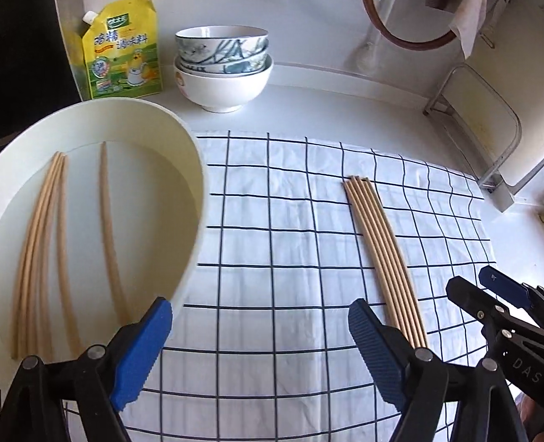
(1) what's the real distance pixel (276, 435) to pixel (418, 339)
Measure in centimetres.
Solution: 16.6cm.
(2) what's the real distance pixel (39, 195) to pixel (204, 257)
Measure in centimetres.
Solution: 21.0cm.
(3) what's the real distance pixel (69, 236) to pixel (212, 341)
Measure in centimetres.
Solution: 16.7cm.
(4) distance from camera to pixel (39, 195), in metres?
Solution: 0.200m.
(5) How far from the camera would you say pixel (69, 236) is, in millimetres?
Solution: 190mm.
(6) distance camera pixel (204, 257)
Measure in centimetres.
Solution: 22.9cm.
